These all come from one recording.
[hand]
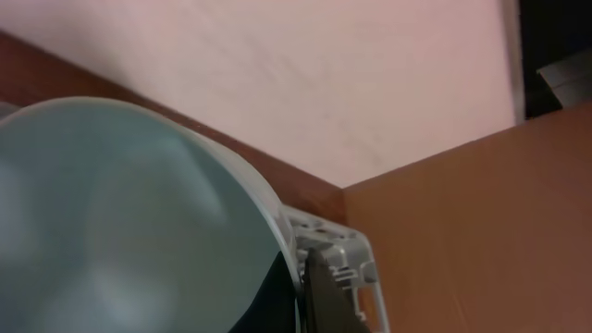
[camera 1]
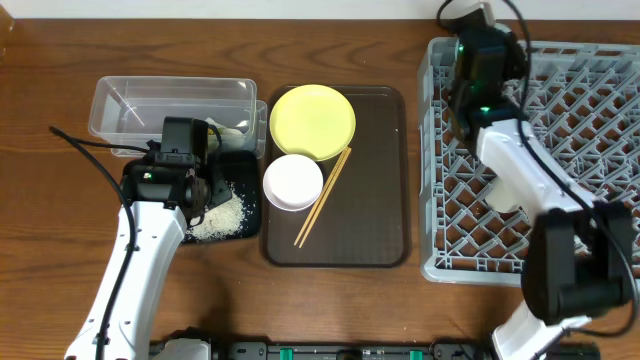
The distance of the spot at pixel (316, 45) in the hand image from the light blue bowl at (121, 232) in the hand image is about 246 mm.
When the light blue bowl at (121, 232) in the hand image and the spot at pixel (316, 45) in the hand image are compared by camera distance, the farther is the spot at pixel (316, 45) in the hand image.
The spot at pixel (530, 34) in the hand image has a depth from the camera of 325 mm.
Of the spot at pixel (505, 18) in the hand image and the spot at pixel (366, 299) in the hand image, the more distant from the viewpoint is the spot at pixel (366, 299) in the hand image.
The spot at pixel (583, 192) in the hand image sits 424 mm from the camera.
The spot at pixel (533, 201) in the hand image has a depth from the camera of 455 mm.
